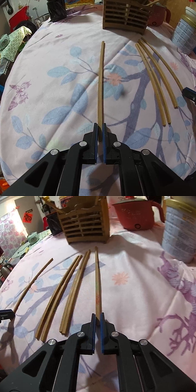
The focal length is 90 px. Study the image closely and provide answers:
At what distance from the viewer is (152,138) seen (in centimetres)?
12.1

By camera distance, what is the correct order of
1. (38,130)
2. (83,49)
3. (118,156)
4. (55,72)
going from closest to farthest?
(118,156), (38,130), (55,72), (83,49)

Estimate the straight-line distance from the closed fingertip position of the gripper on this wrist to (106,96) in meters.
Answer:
0.049

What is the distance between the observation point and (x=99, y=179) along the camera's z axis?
9.5 cm

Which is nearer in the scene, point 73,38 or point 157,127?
point 157,127

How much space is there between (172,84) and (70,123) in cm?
22.7

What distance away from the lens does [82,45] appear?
19.5cm

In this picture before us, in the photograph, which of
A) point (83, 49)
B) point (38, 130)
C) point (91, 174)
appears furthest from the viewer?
point (83, 49)

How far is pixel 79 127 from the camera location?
0.126 meters

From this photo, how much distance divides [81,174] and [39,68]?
0.215 meters

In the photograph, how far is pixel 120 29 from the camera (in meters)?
0.238

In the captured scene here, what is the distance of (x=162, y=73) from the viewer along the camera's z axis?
0.171 metres

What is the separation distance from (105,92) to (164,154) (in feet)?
0.506

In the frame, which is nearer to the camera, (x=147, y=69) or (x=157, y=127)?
(x=157, y=127)

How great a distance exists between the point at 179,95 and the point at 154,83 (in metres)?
0.084

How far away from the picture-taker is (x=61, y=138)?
11.9 centimetres

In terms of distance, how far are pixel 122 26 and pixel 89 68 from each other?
0.200 meters

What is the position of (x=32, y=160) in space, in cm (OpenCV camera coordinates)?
(-11.0, 10.0, 9.8)

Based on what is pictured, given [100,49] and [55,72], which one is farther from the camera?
[100,49]

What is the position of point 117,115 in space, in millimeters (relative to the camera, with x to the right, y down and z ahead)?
(29, 26, 135)

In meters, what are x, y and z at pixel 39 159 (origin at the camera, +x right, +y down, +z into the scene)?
(-0.095, 0.095, 0.101)

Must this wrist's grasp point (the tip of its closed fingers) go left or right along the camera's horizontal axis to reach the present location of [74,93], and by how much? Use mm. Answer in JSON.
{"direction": "left", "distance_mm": 41}

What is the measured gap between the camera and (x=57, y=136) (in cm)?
11.9

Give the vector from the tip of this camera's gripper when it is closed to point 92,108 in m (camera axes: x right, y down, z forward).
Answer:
(-0.011, -0.025, 0.009)

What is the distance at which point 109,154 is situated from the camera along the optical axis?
0.219 ft

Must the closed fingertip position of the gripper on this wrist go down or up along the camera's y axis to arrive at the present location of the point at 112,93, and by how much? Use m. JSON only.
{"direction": "up", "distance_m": 0.049}

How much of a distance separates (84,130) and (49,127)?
0.180 ft
